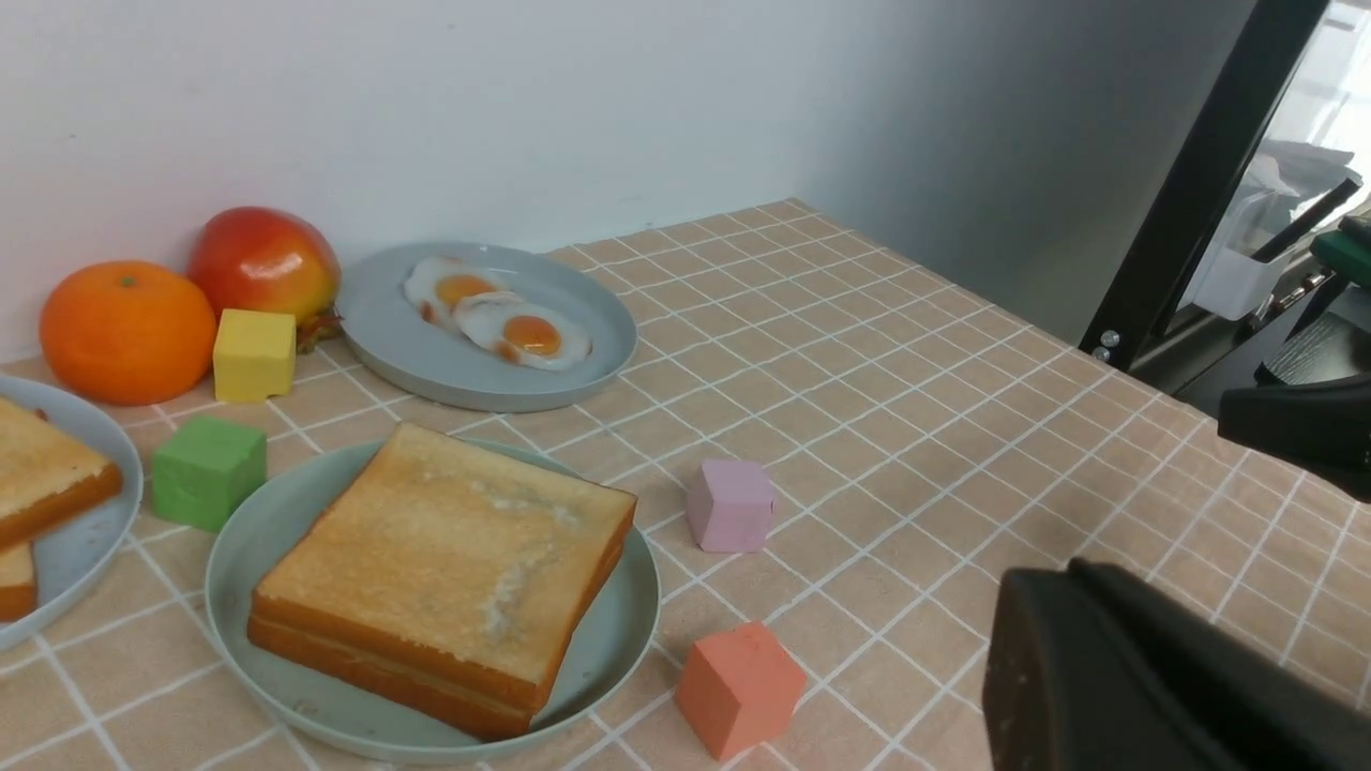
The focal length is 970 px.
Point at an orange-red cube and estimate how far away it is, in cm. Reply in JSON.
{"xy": [739, 689], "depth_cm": 38.3}
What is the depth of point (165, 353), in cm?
47.8
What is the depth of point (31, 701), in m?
0.345
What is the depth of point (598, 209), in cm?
77.9
